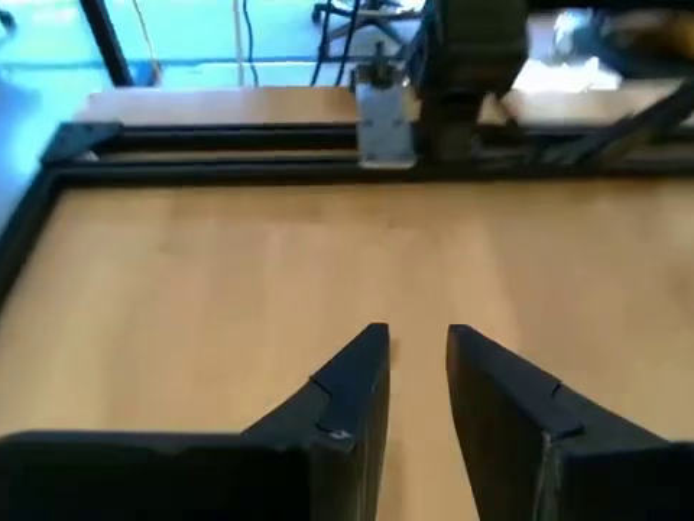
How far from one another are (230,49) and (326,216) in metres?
2.137

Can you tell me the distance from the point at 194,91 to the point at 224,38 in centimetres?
206.3

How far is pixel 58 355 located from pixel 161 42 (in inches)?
92.54

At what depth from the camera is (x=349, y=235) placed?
1.317ft

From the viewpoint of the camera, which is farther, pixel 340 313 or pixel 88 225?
pixel 88 225

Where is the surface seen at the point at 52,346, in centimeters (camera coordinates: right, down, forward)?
(-20.6, 6.1, 33.1)

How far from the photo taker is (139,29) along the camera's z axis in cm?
230.6

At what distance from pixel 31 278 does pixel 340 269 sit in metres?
0.242

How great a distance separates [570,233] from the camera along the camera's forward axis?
1.325 ft

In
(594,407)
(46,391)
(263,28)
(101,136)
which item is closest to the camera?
(594,407)

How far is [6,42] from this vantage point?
2.412 m

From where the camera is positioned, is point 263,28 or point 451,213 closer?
point 451,213

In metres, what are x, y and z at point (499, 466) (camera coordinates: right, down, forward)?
(0.023, 0.031, 0.070)

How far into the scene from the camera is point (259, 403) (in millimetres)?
305

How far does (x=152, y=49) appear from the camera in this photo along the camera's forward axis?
221.1cm

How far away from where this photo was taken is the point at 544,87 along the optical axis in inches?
21.32

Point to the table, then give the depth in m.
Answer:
(417, 345), 0.332 m

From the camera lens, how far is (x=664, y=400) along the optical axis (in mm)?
305
